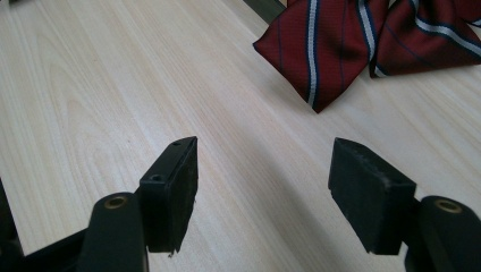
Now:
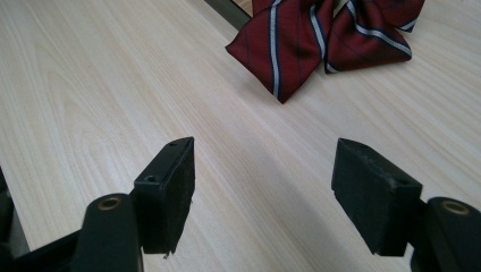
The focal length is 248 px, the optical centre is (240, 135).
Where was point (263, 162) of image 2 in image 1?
[293, 183]
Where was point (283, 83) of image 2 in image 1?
[320, 89]
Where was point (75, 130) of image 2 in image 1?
[78, 134]
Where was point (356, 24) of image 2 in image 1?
[417, 18]
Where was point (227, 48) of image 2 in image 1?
[254, 45]
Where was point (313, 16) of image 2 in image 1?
[363, 7]
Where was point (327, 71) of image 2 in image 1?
[373, 76]
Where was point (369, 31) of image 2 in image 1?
[433, 27]
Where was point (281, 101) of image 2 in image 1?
[317, 110]
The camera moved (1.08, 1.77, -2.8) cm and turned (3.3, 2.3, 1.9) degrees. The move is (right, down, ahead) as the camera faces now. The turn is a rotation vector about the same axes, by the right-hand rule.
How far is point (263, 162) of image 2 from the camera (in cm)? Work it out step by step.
Match in image 1: (293, 183)
Lens distortion: small
Corrected for the turn = (293, 183) rotated by (-3.3, -2.3, -1.9) degrees = (285, 196)
Parallax in y = 196 − 162 = 34 px
Pixels from centre = 196 − 135 = 61 px
Depth = (focal length × move down − pixels from centre × move ahead) ÷ parallax = (248 × 1.77 − 61 × (-2.8)) ÷ 34 = (438.96 − (-170.8)) ÷ 34 = 609.76 ÷ 34 = 17.9 cm
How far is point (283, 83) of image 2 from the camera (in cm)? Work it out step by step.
Match in image 1: (320, 89)
Lens distortion: small
Corrected for the turn = (320, 89) rotated by (-3.3, -2.3, -1.9) degrees = (307, 102)
Parallax in x = 307 − 283 = 24 px
Pixels from centre = 307 − 240 = 67 px
Depth = (focal length × move right − pixels from centre × move ahead) ÷ parallax = (248 × 1.08 − 67 × (-2.8)) ÷ 24 = (267.84 − (-187.6)) ÷ 24 = 455.44 ÷ 24 = 19.0 cm
